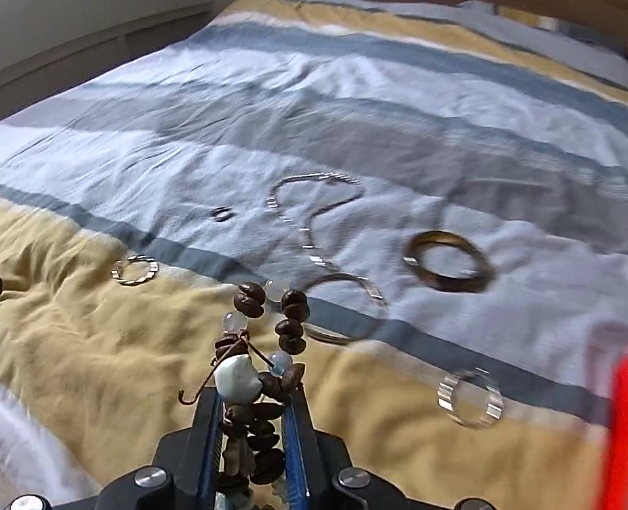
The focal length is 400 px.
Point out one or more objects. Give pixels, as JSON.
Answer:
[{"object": "small ring", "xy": [221, 213]}, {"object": "silver chain", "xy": [311, 218]}, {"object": "brown beaded bracelet", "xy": [264, 375]}, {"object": "dark bangle", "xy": [447, 260]}]

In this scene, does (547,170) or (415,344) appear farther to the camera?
(547,170)

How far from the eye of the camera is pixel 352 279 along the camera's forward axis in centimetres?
32.0

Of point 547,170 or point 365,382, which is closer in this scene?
point 365,382

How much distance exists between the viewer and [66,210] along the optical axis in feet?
1.26

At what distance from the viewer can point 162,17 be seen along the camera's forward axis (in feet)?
5.60

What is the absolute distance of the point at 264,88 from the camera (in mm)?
697

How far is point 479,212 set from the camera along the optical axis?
39.1 cm

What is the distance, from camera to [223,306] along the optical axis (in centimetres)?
28.8

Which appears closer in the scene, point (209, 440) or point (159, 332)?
point (209, 440)

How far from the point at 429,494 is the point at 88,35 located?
1.91m

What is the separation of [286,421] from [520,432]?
7.54 inches

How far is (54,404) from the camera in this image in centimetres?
21.1

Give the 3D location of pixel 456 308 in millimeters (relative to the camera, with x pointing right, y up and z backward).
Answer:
(110, -38, -294)

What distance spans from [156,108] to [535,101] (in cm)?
75.2

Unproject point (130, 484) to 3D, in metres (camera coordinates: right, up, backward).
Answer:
(-0.036, -0.046, -0.065)

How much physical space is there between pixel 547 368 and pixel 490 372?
47mm

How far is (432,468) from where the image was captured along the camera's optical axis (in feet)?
0.66
